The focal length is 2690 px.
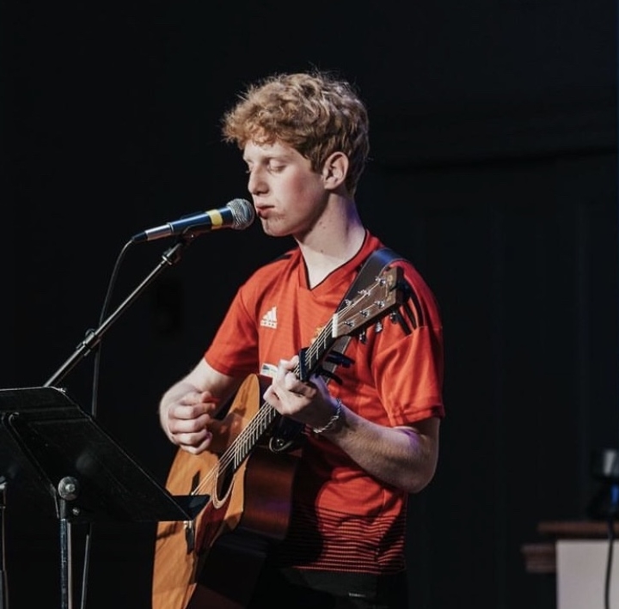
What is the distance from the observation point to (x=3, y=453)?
5.00m

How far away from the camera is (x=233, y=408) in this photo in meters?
5.66

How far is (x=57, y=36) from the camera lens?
13141 millimetres

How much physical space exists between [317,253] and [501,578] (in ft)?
21.8

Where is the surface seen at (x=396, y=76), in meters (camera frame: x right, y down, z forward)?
(0.39, -1.02, 11.99)

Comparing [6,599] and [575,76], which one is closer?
[6,599]

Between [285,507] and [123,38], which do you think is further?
[123,38]

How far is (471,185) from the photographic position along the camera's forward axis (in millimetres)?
12172

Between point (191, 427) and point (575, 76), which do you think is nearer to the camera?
point (191, 427)

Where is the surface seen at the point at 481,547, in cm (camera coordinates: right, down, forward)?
(76, 108, 1187)

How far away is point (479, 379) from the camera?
11.9 meters

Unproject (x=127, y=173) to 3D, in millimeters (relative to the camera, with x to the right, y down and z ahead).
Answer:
(-874, -628, 12914)

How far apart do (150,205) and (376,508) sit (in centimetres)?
782

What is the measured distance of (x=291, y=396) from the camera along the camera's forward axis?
4.54 metres

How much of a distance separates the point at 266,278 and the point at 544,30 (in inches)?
238

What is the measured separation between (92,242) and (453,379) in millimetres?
2017

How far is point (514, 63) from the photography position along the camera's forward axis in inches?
453

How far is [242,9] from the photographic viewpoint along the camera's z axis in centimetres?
1270

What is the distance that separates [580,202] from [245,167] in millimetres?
1630

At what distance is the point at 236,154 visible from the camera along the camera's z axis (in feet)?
41.3

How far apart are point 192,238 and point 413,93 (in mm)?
6494
